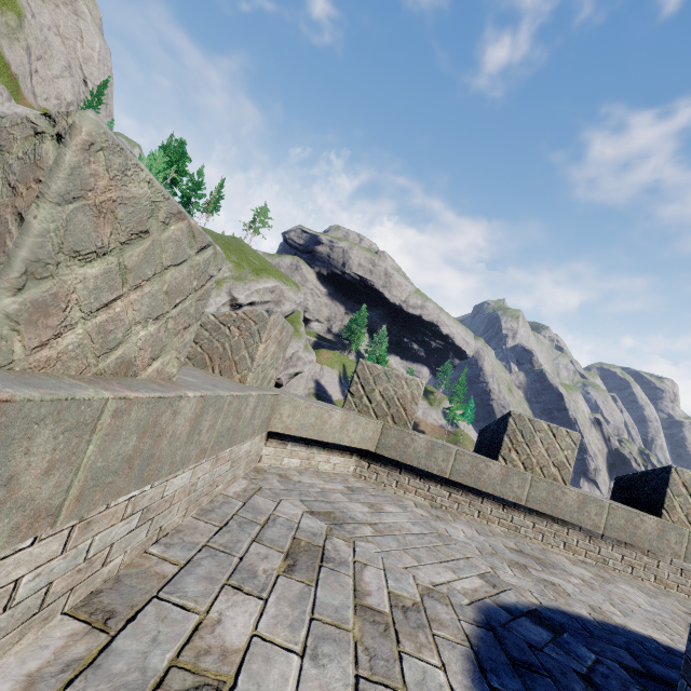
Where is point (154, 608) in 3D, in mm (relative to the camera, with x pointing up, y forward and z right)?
(-1349, 1772, -978)

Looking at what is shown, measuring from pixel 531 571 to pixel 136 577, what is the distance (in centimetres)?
455

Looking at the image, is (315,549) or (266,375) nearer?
(315,549)

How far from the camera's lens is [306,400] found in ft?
17.5

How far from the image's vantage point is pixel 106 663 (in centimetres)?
142

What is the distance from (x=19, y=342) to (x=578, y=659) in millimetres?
4098

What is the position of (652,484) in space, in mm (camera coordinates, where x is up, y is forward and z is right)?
(-2616, 6516, 5793)

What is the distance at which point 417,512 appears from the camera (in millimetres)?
5230

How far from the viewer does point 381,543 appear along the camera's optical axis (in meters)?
3.57

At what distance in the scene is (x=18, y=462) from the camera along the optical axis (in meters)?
1.08

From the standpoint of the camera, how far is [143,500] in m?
1.97

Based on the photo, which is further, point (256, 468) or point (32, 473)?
point (256, 468)

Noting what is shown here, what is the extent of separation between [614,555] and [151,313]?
7.78m

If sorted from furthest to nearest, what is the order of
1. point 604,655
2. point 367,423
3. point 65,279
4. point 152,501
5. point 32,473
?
1. point 367,423
2. point 604,655
3. point 152,501
4. point 65,279
5. point 32,473

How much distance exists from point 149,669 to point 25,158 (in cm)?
206

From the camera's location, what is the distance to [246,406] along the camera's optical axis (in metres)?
3.30

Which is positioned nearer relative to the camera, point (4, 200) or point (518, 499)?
point (4, 200)

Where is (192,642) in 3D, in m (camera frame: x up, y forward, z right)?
(-1.44, 1.67, -0.74)

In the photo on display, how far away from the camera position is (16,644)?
1.36 meters

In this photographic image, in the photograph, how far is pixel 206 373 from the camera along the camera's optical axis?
3.85 meters

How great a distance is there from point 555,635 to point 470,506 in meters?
3.07

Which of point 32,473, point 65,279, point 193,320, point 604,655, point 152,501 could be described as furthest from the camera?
point 604,655

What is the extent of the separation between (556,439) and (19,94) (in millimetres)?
67213
